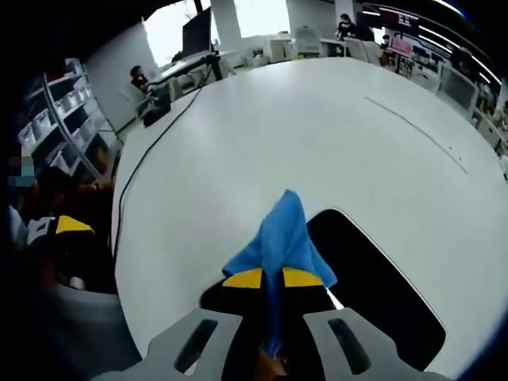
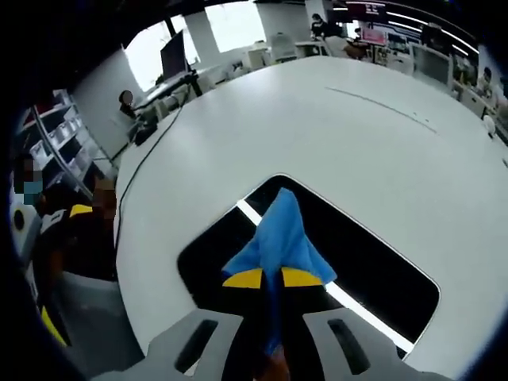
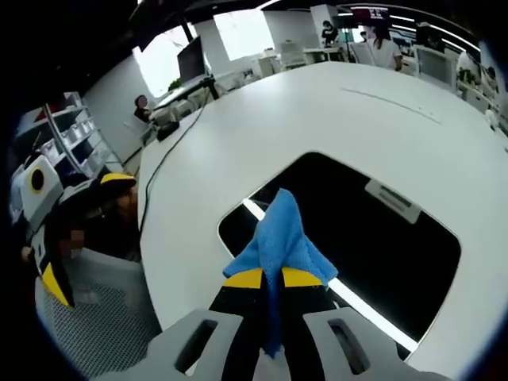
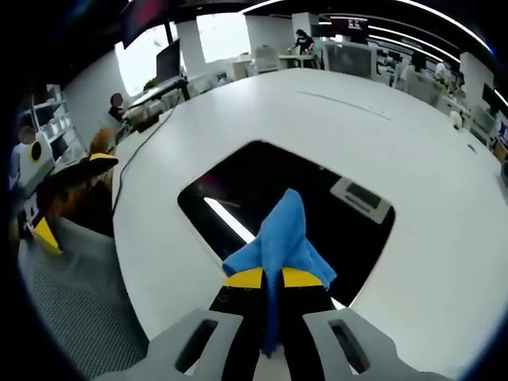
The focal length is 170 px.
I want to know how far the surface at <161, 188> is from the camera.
22.9 centimetres
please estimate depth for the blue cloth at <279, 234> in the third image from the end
11.4 centimetres
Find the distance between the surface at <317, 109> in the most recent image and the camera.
34.3 centimetres
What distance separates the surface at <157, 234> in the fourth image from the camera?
17.2 centimetres
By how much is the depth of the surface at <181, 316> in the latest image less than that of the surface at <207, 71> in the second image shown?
140.2 centimetres
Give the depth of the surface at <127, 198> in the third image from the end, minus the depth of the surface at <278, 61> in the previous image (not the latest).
-242.9 centimetres
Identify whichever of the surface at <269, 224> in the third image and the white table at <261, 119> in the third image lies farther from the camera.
the white table at <261, 119> in the third image
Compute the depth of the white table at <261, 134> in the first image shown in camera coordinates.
24.3 centimetres
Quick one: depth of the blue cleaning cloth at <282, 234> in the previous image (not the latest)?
12.0 centimetres
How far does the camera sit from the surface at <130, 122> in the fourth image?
157.8 centimetres
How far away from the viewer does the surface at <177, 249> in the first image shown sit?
15.5 centimetres
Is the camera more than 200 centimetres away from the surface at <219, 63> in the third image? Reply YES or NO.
YES
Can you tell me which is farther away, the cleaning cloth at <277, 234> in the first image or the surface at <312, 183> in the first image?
the surface at <312, 183> in the first image
